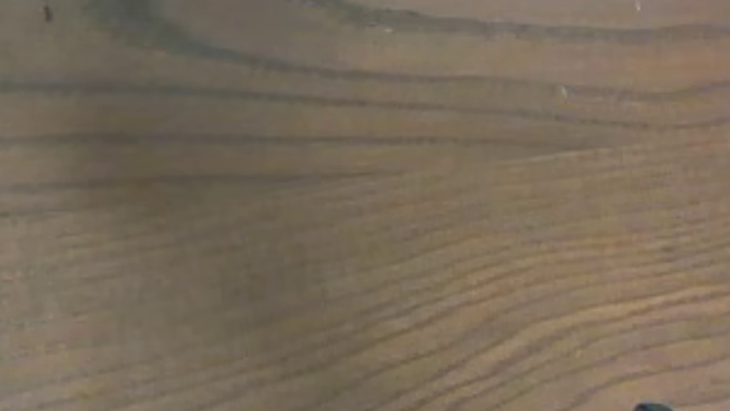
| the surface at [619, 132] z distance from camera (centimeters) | 37.6 |
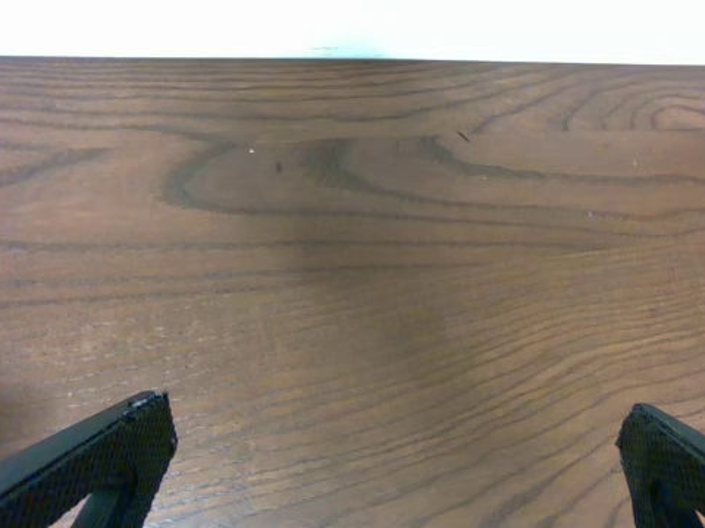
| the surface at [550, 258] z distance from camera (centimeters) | 32.3 |
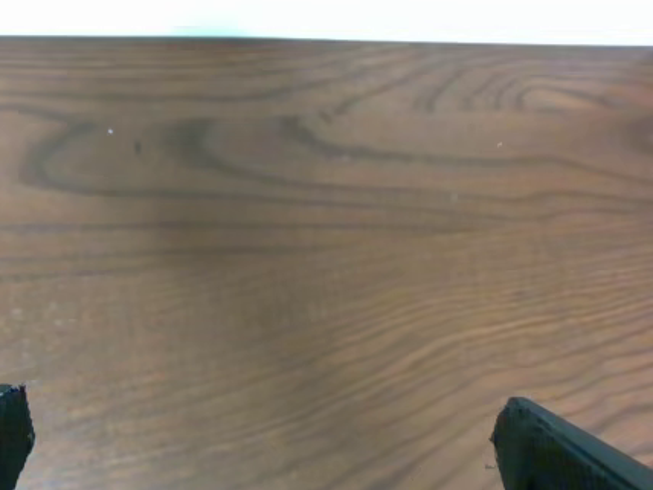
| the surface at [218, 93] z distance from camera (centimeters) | 32.9 |
